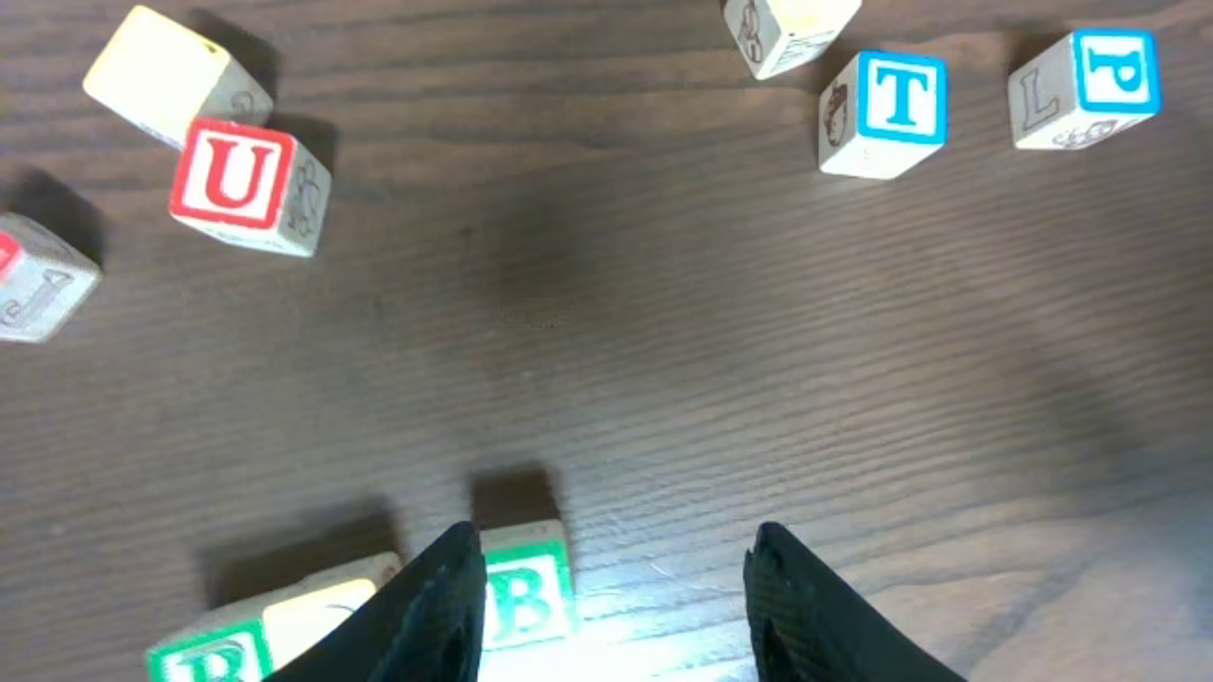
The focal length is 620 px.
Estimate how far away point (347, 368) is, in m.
0.201
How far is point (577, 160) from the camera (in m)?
0.216
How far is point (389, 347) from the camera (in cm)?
20.3
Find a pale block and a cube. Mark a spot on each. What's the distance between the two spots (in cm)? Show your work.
Pale block: pixel (48, 273), depth ≈ 17.7 cm
Cube: pixel (882, 105), depth ≈ 19.6 cm
Gap in the image plane ≈ 25.6 cm
Depth gap = 19.6 − 17.7 = 1.9 cm
Distance = √(gap in the image plane² + depth gap²) = √(25.6² + 1.9²) = 25.7 cm
